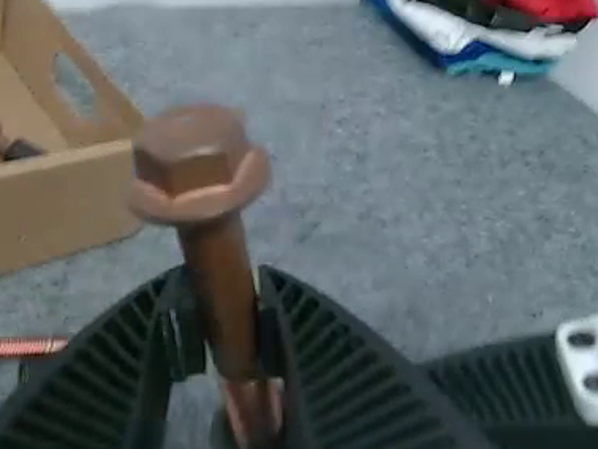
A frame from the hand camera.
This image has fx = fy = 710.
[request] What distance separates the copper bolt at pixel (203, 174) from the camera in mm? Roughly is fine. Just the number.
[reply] 102
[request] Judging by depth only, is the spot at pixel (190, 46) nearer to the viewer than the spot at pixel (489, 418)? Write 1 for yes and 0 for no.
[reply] 0
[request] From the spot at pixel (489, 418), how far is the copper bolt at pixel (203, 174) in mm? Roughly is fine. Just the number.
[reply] 87
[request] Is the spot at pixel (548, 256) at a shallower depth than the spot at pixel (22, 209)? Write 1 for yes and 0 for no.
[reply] 0
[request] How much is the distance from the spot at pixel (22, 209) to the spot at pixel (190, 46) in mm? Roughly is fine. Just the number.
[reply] 281
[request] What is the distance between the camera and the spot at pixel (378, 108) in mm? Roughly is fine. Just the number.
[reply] 577
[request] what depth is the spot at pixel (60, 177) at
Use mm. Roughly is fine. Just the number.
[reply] 305
